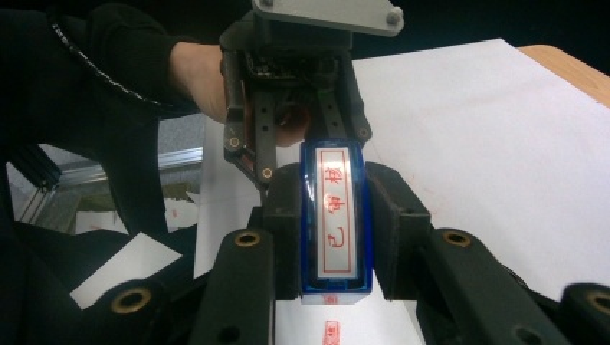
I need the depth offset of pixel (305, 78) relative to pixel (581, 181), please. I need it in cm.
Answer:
Looks like -13.7 cm.
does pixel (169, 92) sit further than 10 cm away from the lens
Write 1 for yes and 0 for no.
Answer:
1
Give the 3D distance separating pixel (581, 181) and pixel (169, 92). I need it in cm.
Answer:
approx 39.4 cm
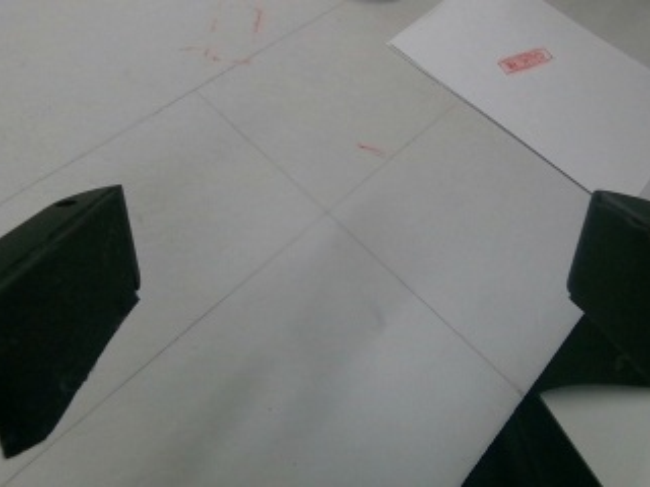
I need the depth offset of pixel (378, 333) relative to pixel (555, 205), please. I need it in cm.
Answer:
Looks like -3.7 cm.
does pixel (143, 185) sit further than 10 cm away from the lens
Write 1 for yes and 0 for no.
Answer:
1
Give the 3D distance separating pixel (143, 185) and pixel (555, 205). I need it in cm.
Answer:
approx 18.9 cm
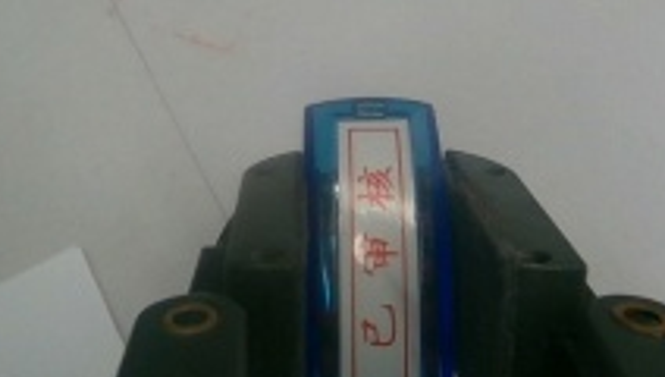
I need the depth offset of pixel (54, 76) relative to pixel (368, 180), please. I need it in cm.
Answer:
Looks like 11.0 cm.
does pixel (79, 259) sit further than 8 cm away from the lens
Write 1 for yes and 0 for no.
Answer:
1
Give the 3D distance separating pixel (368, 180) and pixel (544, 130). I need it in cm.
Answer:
approx 11.8 cm
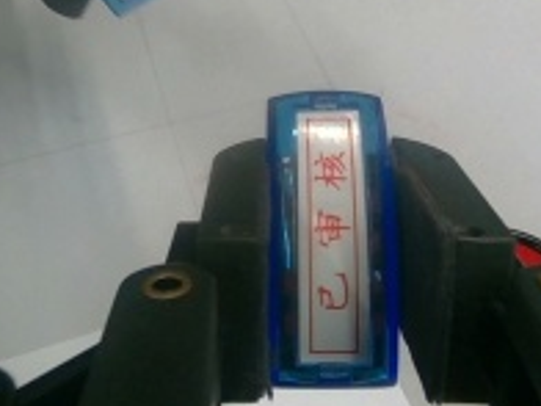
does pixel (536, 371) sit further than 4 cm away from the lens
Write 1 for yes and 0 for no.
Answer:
1
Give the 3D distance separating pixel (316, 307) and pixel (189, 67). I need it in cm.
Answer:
approx 27.9 cm
